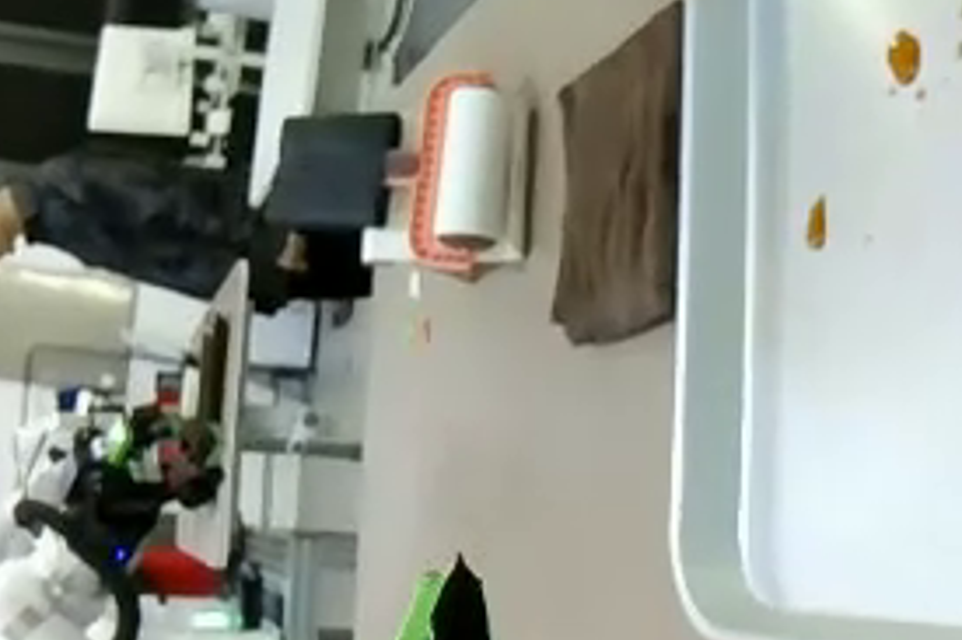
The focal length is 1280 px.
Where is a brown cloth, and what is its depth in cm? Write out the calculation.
Position in the image: (624, 103)
Edges: (613, 342), (623, 45)
Span in the image = √((623 − 613)² + (342 − 45)²) = 297 px
Physical span ≈ 16.4 cm
Depth = focal length × physical span ÷ span in the image = 1280 × 16.4 ÷ 297 = 70.7 cm
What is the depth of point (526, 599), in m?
0.760
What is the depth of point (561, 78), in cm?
81.5
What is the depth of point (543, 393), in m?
0.770
